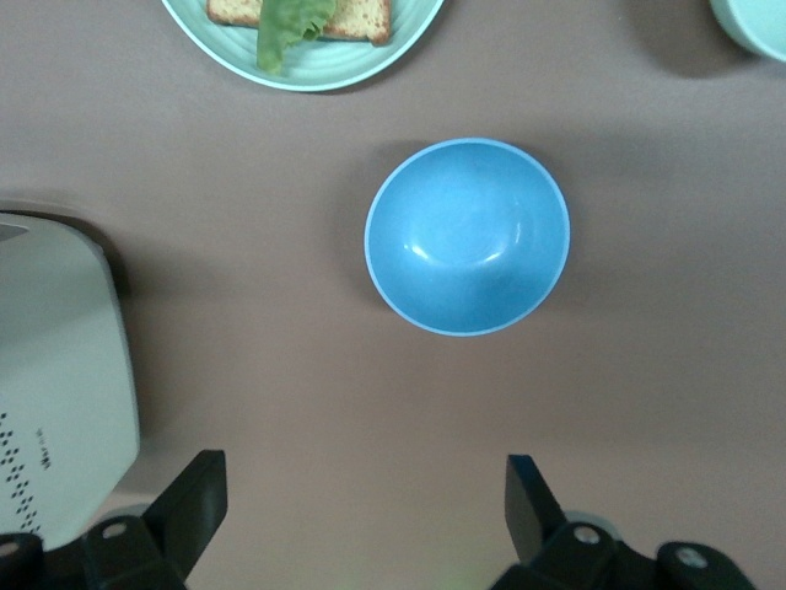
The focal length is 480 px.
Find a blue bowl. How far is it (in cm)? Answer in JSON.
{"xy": [468, 226], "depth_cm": 36.1}
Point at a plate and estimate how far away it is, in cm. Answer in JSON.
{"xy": [317, 66], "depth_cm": 32.0}
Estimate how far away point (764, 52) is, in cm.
26.4
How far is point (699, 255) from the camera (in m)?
0.366
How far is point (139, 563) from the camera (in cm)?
8.9
